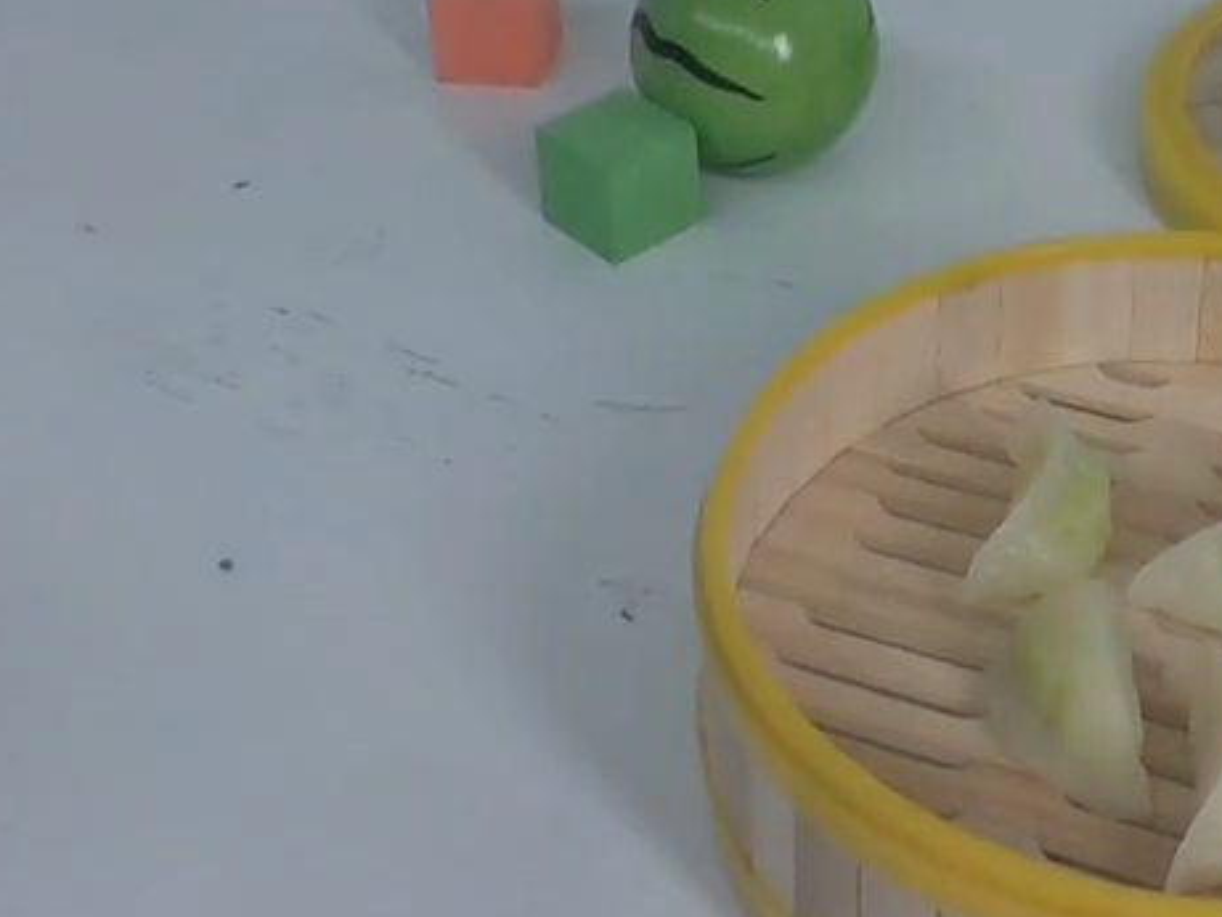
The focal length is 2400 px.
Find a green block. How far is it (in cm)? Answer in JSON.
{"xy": [621, 194], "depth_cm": 70.5}
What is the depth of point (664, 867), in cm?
52.2
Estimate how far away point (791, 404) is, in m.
0.56
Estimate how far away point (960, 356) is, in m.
0.60
